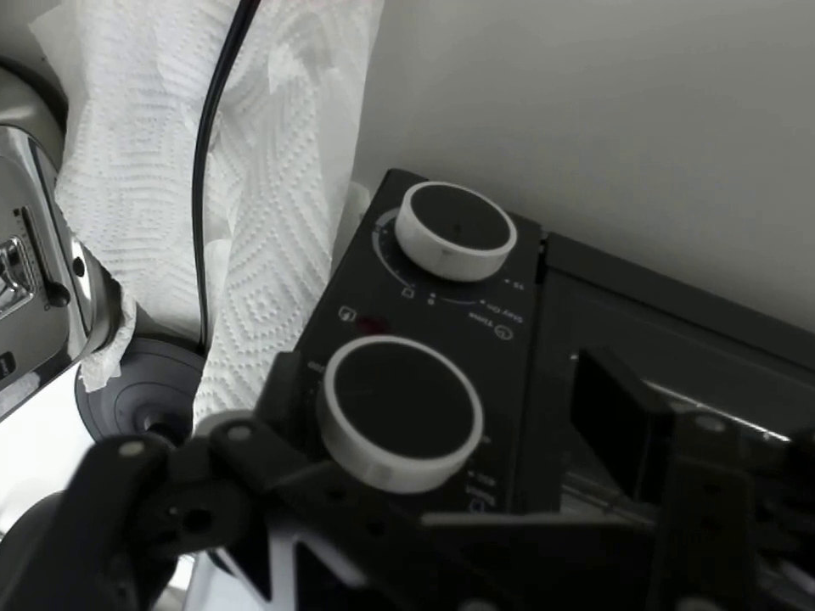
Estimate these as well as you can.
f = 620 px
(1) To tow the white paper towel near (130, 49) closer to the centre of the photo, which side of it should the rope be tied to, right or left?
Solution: Right
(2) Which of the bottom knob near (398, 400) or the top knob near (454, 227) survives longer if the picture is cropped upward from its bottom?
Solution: The top knob
